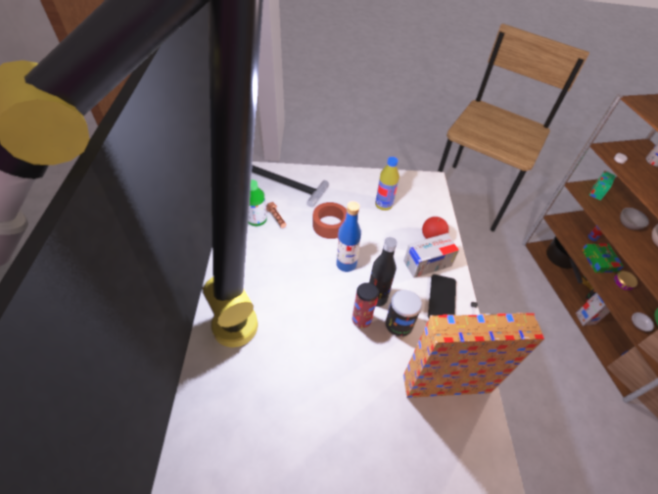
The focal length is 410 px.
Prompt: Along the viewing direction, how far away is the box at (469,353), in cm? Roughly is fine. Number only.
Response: 74

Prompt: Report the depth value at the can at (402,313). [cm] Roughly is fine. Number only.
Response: 93

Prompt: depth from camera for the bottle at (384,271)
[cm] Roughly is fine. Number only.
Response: 95

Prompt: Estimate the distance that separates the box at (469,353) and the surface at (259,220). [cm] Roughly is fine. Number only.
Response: 71

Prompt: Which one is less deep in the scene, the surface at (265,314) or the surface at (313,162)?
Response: surface at (265,314)

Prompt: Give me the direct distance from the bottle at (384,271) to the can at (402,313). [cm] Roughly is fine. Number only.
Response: 11

